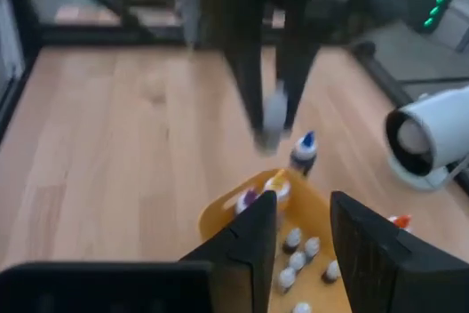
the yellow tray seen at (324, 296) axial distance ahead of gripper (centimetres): 17.4
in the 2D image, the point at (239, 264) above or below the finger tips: below
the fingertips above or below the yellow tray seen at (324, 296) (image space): above
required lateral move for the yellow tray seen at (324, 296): right
